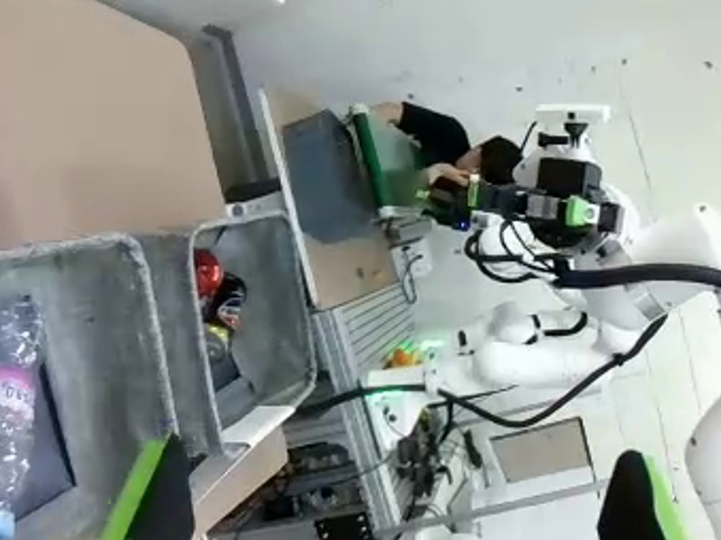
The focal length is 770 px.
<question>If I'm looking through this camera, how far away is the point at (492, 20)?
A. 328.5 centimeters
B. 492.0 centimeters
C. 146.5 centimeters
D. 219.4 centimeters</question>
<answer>A. 328.5 centimeters</answer>
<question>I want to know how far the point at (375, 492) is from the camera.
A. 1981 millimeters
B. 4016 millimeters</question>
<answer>A. 1981 millimeters</answer>
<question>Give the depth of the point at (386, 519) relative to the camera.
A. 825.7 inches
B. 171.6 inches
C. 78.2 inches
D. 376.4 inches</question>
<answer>C. 78.2 inches</answer>
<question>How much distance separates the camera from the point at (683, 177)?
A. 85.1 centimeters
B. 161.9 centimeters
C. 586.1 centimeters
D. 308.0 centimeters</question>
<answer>D. 308.0 centimeters</answer>
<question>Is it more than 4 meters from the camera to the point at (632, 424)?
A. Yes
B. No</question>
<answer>B. No</answer>
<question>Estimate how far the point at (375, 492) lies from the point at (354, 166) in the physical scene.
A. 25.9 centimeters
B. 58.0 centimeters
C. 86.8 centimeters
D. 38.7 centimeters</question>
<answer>C. 86.8 centimeters</answer>
